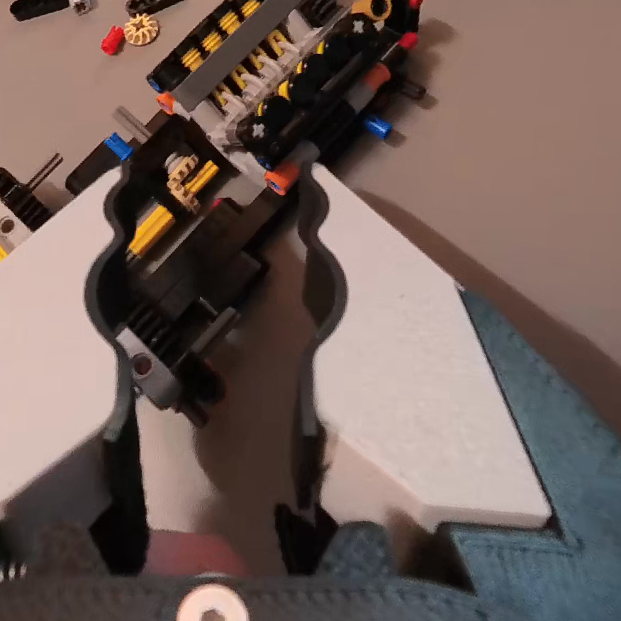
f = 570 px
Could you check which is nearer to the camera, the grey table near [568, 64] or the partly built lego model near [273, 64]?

the partly built lego model

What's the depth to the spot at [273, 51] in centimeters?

15.8 centimeters

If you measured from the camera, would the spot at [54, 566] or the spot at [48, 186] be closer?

the spot at [54, 566]

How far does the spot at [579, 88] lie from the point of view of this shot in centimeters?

17.8 centimeters

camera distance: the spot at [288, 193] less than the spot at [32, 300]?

no

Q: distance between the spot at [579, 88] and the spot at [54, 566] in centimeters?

18.5 centimeters

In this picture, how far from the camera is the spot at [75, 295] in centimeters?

8.7 centimeters

